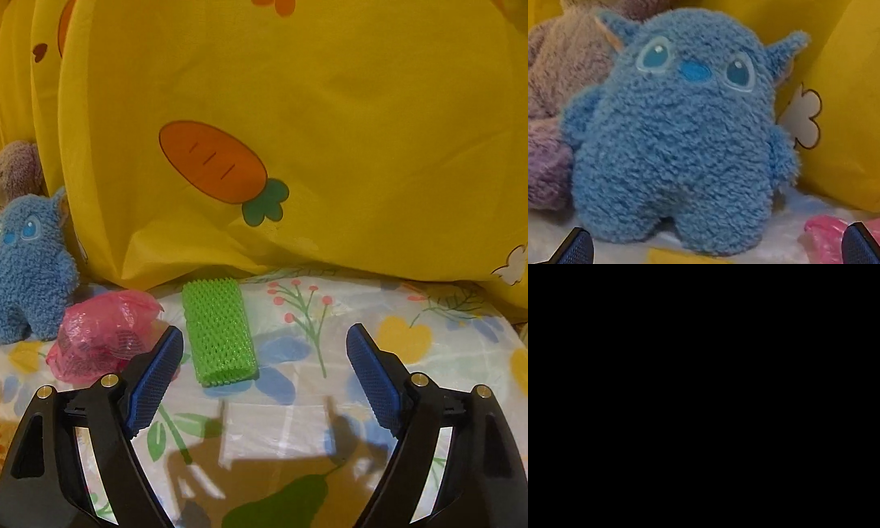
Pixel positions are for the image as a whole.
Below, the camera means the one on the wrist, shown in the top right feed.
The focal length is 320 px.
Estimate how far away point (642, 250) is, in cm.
23.4
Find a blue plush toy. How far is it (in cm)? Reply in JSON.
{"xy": [680, 129], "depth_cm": 22.3}
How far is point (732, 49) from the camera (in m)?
0.246
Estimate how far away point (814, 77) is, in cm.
26.7
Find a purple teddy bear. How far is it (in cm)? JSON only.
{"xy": [565, 56], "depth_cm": 32.8}
